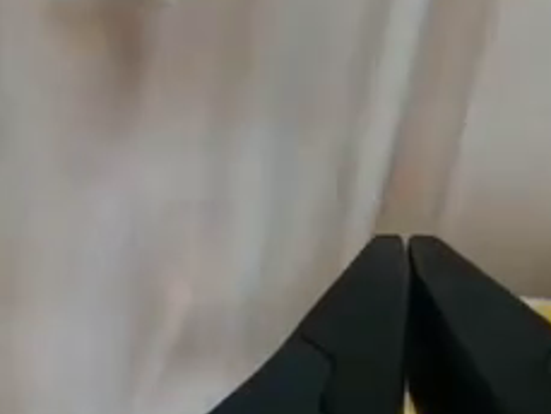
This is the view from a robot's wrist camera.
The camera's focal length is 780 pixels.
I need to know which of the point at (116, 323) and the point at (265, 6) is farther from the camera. The point at (116, 323)
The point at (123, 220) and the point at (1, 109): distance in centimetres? About 2.7 cm
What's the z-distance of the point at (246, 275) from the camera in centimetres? About 14.6 cm
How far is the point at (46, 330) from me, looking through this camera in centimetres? About 14.6 cm
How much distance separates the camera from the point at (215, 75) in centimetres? About 12.8 cm
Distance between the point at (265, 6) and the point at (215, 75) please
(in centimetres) About 1.4 cm
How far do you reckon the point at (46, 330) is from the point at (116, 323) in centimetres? About 1.2 cm
